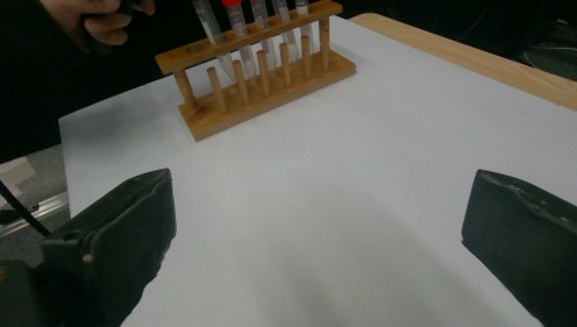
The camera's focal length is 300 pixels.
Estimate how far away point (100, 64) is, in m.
0.483
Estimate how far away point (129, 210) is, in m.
0.067
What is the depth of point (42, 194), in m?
1.195
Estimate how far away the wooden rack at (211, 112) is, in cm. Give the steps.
Real size ≈ 20.6 cm
Edges: (182, 96), (328, 35)
Size in the image = sqrt((328 - 182)^2 + (96 - 35)^2) = 158 px
Distance = focal length * real size / size in the image = 300 * 20.6 / 158 = 39.1 cm
